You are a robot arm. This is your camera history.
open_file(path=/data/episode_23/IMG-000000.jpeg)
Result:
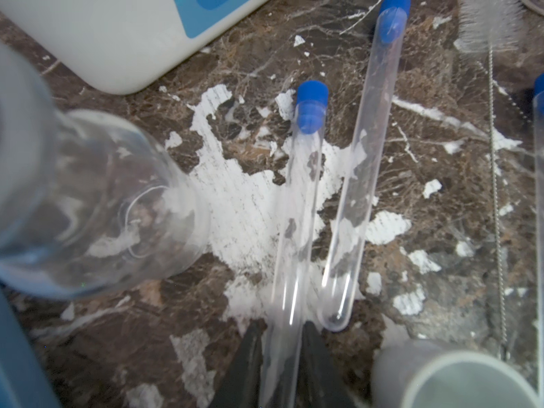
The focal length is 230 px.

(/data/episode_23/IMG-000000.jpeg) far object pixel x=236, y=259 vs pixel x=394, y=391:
pixel x=236, y=259
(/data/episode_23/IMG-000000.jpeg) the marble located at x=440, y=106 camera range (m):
0.12
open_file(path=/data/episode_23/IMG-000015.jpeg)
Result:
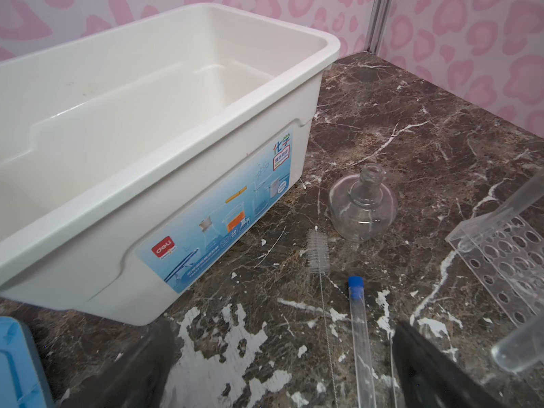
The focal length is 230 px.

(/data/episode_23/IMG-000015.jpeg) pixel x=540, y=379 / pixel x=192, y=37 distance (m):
0.52
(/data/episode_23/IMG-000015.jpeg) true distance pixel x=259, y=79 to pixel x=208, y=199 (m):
0.20
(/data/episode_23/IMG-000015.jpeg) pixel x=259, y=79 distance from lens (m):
0.32
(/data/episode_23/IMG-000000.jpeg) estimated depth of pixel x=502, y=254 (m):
0.11
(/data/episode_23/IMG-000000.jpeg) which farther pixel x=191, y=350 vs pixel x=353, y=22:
pixel x=353, y=22
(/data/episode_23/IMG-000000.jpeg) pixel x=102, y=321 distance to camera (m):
0.10
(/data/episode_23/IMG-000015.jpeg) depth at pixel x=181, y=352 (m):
0.23
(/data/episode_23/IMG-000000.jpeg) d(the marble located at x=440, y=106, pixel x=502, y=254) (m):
0.08
